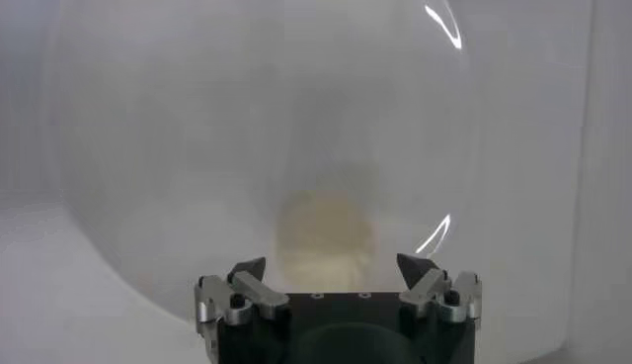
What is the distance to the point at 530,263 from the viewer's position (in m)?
0.370

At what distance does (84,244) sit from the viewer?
0.692 feet

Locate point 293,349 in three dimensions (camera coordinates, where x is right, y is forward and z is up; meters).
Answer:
(-0.010, 0.127, -0.063)

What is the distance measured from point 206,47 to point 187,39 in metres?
0.013

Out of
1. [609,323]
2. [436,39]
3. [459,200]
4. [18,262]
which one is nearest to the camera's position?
[18,262]

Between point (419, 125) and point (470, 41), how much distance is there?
0.327 ft

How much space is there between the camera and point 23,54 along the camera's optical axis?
190 millimetres

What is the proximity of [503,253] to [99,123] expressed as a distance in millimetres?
384

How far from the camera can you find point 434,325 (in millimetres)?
146

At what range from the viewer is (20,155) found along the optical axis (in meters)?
0.194

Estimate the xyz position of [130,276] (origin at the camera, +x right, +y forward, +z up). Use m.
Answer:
(-0.127, 0.219, -0.061)

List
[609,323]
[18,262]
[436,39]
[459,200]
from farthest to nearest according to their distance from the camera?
[609,323], [459,200], [436,39], [18,262]

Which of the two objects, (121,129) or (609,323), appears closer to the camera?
(121,129)

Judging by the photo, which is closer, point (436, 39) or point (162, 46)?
point (162, 46)

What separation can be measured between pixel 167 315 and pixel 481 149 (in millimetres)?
309

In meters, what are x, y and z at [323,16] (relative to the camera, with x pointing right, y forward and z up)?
(0.003, 0.242, 0.126)

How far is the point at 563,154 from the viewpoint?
36.5cm

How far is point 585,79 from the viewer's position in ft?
1.182

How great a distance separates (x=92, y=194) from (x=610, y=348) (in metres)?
0.529

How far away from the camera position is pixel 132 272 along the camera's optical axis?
21.9 cm

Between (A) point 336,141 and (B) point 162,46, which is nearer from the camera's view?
(B) point 162,46

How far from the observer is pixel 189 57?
0.705 ft

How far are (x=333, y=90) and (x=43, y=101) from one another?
0.613 ft
